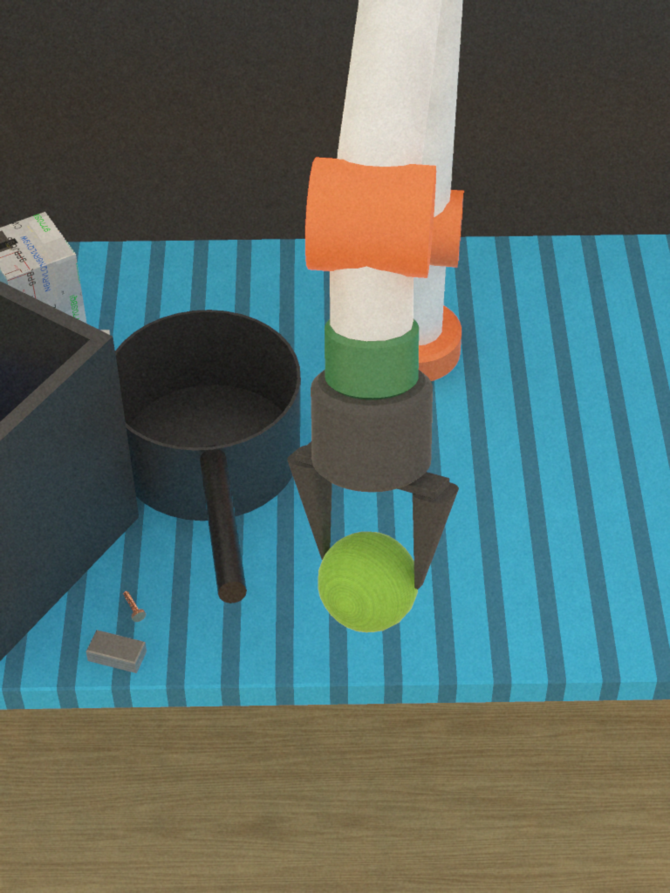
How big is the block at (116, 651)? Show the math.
Real size ≈ 4.6 cm
Opposite edges: (89, 644), (143, 658)
Size in the image = √((143 − 89)² + (658 − 644)²) = 56 px
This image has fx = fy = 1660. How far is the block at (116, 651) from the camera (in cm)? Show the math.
Distance = focal length × real size ÷ size in the image = 1660 × 4.6 ÷ 56 = 136.4 cm
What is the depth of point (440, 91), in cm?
135.0
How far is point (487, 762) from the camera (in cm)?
217.1
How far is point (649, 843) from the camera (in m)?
2.091
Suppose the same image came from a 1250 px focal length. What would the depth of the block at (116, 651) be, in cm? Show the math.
Distance = focal length × real size ÷ size in the image = 1250 × 4.6 ÷ 56 = 102.7 cm
